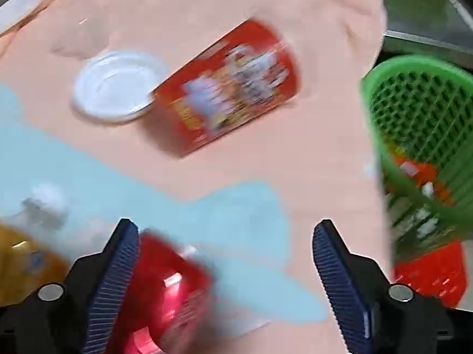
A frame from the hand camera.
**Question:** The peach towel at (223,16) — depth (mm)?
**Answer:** 406mm

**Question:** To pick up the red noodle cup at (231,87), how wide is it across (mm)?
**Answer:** 65mm

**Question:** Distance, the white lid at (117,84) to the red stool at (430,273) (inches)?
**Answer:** 22.1in

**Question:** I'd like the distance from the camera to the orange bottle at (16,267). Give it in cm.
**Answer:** 15.1cm

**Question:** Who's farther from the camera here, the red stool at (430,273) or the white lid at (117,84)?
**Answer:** the red stool

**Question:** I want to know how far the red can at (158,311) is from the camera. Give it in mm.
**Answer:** 142mm

